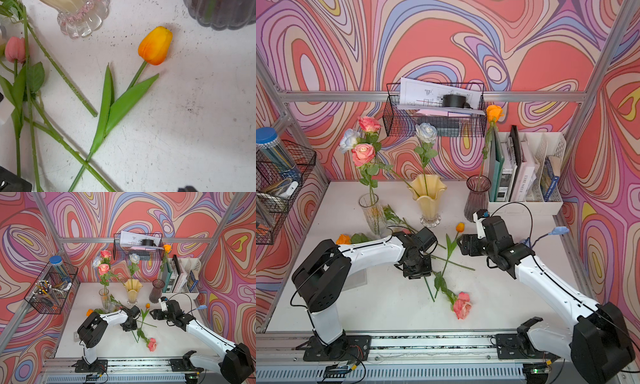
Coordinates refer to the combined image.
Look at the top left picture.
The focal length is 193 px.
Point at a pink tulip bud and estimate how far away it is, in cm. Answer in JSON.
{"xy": [15, 49], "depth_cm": 32.7}
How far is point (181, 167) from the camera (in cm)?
21.4
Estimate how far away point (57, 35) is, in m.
0.339
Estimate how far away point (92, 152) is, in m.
0.253
